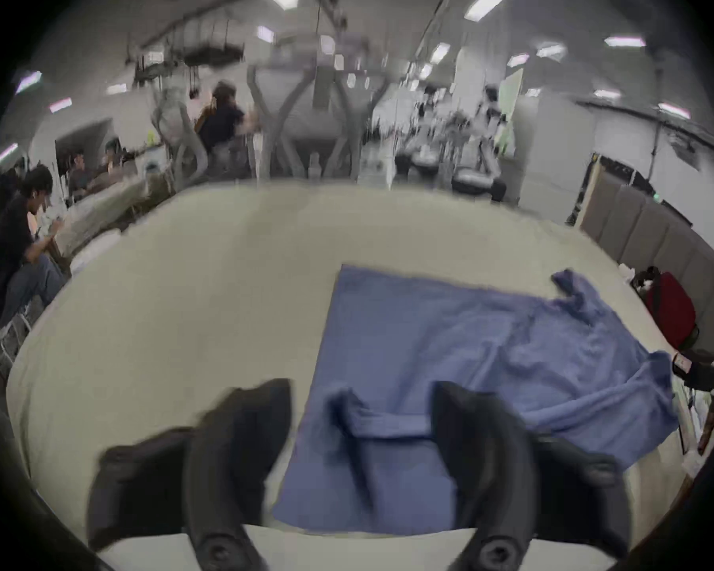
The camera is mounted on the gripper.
| pixel (x=428, y=213) distance from lens | 613mm. |
| pixel (x=203, y=320) distance from lens | 262mm. |
| pixel (x=422, y=390) distance from lens | 210mm. |
| pixel (x=523, y=290) distance from lens | 354mm. |
| pixel (x=524, y=400) distance from lens | 190mm. |
